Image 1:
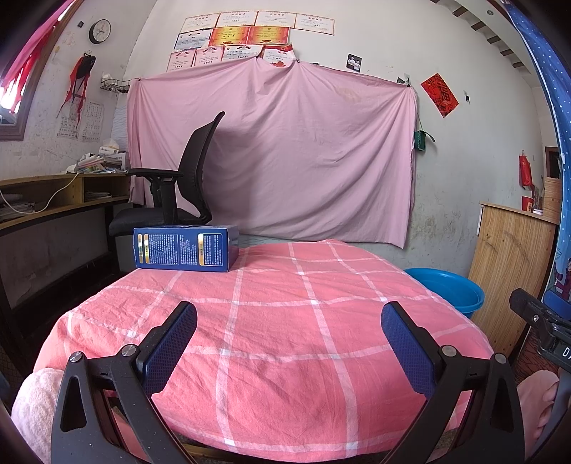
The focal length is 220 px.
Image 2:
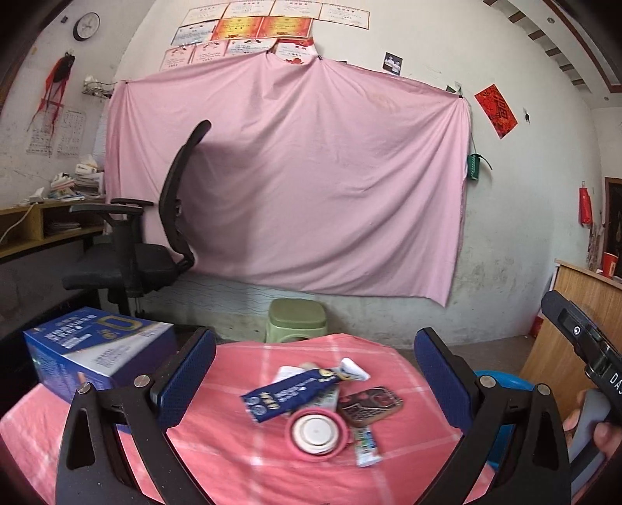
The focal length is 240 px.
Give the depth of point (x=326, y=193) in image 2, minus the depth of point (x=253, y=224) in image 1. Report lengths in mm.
-271 mm
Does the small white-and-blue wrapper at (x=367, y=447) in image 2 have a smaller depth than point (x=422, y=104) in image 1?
yes
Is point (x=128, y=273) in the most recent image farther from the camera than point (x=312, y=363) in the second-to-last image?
yes
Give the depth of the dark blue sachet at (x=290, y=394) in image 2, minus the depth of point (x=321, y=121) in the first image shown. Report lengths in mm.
-958 mm
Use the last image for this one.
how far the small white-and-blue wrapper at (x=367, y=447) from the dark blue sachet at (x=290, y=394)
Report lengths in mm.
approximately 100 mm
